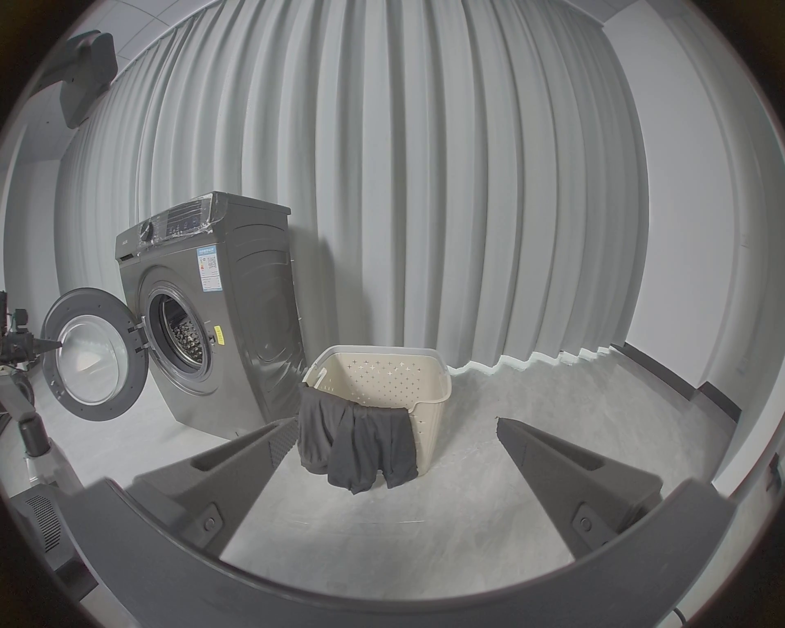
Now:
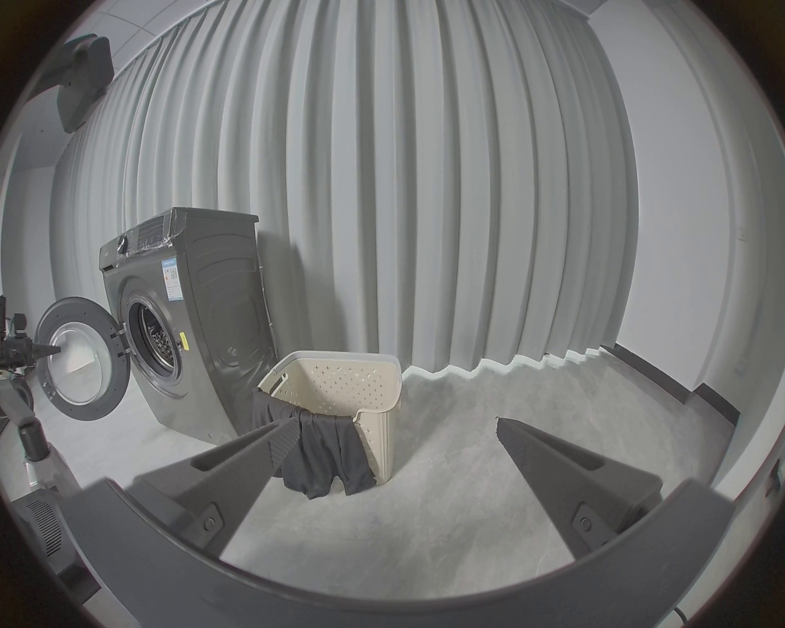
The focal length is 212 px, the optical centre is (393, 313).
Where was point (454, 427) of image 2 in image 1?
[482, 420]
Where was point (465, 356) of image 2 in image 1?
[486, 352]
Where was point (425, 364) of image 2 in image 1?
[448, 360]
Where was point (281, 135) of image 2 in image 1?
[311, 128]
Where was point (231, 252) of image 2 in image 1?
[267, 243]
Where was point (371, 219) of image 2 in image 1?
[402, 216]
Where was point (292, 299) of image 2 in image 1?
[319, 294]
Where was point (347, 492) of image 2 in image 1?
[389, 485]
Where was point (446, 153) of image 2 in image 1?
[475, 155]
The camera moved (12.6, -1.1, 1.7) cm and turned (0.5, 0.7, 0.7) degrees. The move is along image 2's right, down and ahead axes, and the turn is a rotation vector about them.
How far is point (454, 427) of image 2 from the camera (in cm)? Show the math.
In image 1: (482, 420)
Lens distortion: too large to triangulate
Depth ≈ 79.9 cm
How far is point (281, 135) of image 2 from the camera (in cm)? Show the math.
In image 1: (311, 128)
Lens distortion: too large to triangulate
Depth ≈ 76.7 cm
